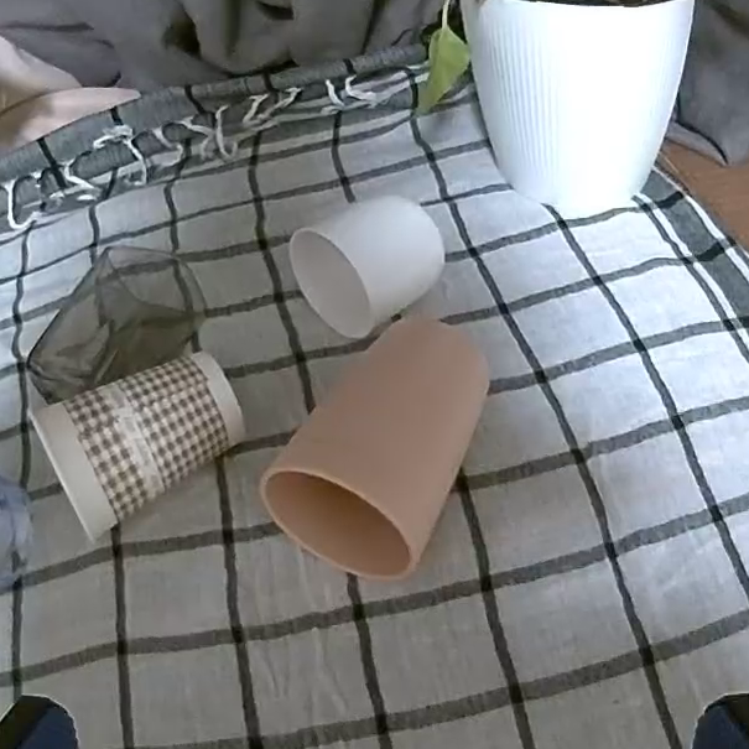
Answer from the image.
Operator: If the white pot at column 573, row 83 were slid sideways to the nearer side edge of the photo, which edge would it reach, left or right? Answer in JSON.
Robot: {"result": "right"}
Operator: Is a leftward sweep from the image centre the one that risks meeting the white pot at column 573, row 83? Answer in JSON.
Robot: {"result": "no"}
Operator: If the gripper ignored the item closer to the image's top edge, which of the frosted white cup at column 374, row 256 or the pink paper cup at column 360, row 479 would it pick? Answer in JSON.
Robot: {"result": "the pink paper cup"}
